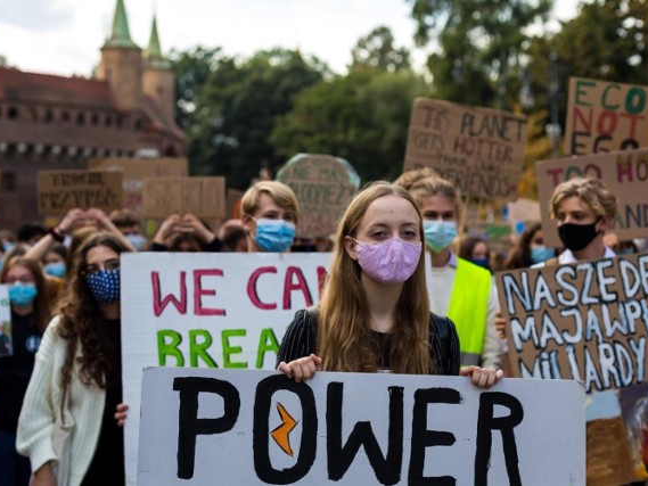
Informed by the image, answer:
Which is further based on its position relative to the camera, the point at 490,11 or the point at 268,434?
the point at 490,11

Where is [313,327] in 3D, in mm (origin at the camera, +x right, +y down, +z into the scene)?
(-27, 219, 4016)

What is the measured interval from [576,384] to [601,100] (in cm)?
575

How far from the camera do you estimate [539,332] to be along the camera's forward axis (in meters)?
6.20

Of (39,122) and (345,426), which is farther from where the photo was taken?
(39,122)

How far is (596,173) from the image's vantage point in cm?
845

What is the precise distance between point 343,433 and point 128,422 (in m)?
1.80

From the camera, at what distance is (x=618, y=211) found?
8.35 metres

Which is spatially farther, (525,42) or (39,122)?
(39,122)

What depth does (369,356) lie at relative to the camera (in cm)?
398

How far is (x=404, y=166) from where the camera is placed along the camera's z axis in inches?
388

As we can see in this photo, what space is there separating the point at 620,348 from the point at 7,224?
6520 cm

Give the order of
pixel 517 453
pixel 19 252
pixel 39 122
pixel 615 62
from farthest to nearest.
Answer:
pixel 39 122
pixel 615 62
pixel 19 252
pixel 517 453

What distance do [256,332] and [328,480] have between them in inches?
79.6

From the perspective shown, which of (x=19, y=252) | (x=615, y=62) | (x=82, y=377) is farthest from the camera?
(x=615, y=62)

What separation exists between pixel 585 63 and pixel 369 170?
28977 millimetres

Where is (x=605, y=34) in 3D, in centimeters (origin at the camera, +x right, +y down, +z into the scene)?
(892, -661, 4886)

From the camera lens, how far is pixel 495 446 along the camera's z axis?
399 centimetres

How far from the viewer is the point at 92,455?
5.76 m

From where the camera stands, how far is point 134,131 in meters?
75.4

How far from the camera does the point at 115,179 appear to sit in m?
13.1

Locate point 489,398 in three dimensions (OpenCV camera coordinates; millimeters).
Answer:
(426, 402, 3978)

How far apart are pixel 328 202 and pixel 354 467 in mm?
6844
